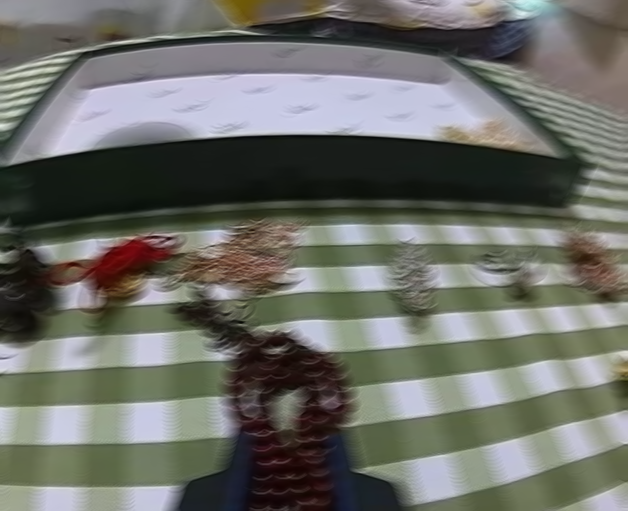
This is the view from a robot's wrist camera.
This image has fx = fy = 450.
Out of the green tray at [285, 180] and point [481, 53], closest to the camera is the green tray at [285, 180].
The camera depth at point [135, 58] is 34 cm.
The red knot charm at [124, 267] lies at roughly 16 cm from the camera.
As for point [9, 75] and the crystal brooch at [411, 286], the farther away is point [9, 75].
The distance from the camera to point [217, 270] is 18 cm.
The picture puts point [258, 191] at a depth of 21 cm.
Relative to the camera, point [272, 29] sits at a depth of 63 cm.
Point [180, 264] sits 18 cm from the camera.
